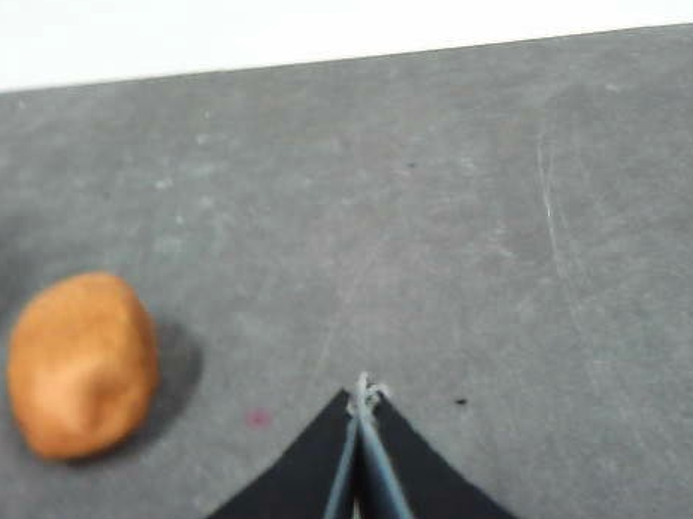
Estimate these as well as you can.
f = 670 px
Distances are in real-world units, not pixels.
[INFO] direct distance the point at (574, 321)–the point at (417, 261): 10cm
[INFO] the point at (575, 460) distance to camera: 26cm
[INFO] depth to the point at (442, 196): 45cm
